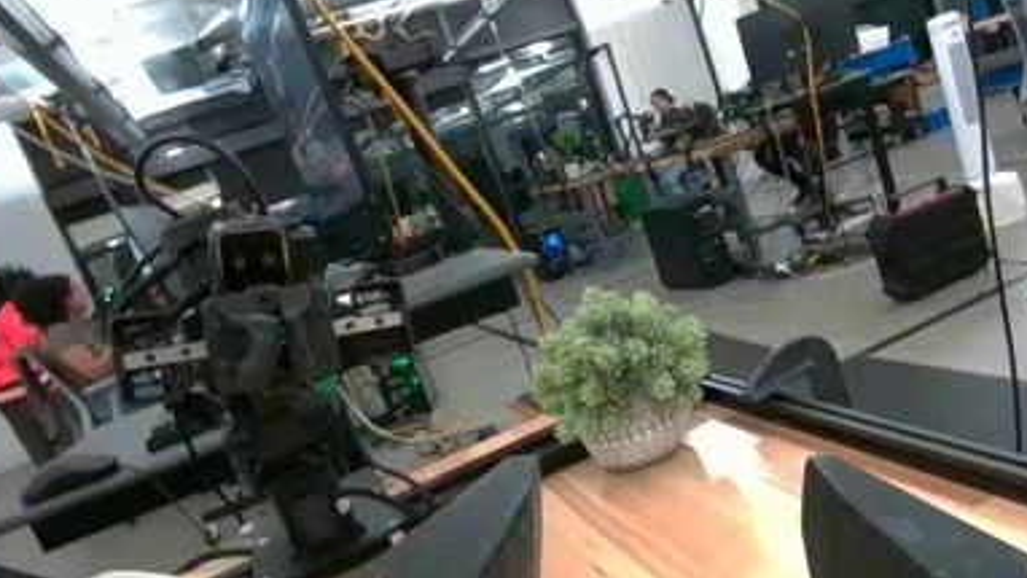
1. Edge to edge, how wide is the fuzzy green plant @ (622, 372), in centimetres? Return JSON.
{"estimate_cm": 13.1}
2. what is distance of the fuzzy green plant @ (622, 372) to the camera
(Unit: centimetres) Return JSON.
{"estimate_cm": 66.6}
